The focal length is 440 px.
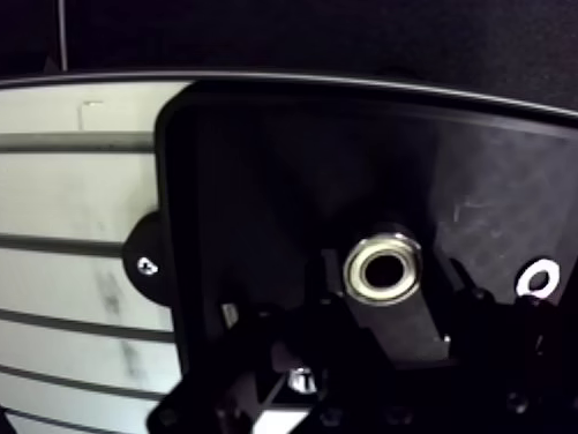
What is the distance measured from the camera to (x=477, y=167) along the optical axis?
163 mm

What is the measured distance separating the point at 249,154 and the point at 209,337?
0.294 feet

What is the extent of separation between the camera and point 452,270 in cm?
15.0

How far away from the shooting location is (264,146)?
0.526ft

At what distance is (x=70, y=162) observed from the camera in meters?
0.17

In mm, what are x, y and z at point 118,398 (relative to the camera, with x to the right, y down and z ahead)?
(-104, 109, 237)

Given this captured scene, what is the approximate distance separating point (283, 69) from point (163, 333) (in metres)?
0.14

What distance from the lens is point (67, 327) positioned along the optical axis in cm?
21.4

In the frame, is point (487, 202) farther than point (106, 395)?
No

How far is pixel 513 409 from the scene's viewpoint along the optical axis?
75mm

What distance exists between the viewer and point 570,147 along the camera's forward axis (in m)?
0.16

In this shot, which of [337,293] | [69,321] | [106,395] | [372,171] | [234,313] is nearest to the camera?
[337,293]

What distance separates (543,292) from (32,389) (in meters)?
0.31

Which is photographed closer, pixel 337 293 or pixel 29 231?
pixel 337 293

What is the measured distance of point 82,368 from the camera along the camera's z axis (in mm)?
225

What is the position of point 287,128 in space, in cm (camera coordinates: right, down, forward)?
(0.0, -3.2, 15.7)

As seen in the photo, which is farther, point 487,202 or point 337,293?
point 487,202

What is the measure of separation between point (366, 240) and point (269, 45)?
8.2 centimetres

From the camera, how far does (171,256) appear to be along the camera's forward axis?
16.5 centimetres

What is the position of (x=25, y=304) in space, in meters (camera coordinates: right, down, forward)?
(-0.142, 0.046, 0.204)

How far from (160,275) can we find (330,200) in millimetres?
77

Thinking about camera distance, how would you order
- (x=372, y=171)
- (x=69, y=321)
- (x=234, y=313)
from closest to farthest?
1. (x=372, y=171)
2. (x=234, y=313)
3. (x=69, y=321)

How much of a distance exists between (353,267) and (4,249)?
170 millimetres
